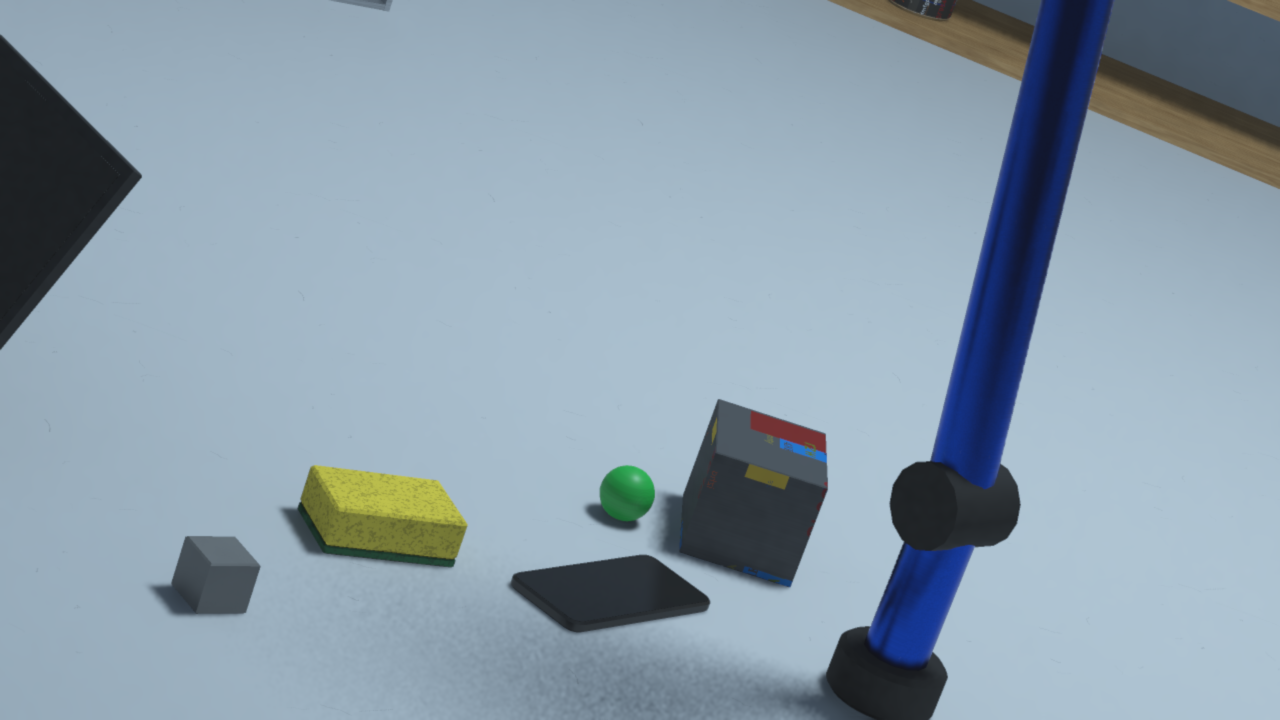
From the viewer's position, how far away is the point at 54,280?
206.9 centimetres

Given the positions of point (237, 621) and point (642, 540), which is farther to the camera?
point (642, 540)

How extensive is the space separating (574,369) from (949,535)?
537 mm

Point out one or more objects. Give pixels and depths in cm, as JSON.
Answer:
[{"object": "cube", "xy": [215, 574], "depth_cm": 199.3}, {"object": "sponge", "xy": [381, 516], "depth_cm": 213.8}]

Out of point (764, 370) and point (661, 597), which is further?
point (764, 370)

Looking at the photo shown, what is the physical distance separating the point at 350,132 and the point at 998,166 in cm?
88.6

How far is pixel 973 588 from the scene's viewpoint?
2.438 metres

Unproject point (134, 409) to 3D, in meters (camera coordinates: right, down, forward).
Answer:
(-0.346, 0.034, 2.245)

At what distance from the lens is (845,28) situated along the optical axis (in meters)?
3.885

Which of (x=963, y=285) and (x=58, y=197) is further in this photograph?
(x=963, y=285)

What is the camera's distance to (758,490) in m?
2.303

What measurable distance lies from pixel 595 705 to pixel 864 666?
20.6 centimetres

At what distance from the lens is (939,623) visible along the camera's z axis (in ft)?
7.129

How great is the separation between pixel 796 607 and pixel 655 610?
0.141 meters

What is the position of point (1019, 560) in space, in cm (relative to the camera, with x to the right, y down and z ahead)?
(29.2, 15.4, 251.9)

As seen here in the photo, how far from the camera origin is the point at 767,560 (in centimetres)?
232.2

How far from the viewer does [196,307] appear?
244.7cm

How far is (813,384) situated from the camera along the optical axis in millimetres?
2729
